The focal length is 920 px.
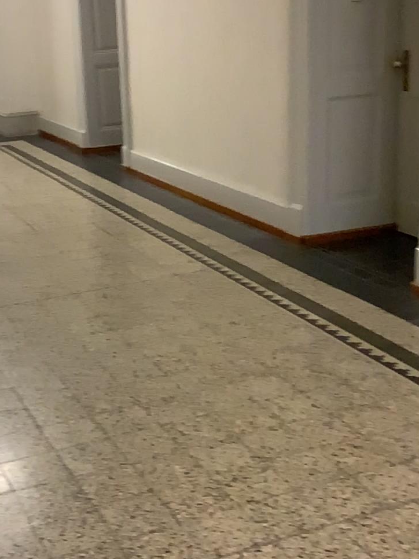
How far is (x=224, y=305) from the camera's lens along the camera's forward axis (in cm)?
452

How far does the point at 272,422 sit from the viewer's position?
3380 millimetres

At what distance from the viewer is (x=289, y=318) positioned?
434 cm

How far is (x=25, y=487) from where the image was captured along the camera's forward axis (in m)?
2.98

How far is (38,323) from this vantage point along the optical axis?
4.36 metres

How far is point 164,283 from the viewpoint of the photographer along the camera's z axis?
4827 mm

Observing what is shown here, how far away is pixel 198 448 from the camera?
126 inches
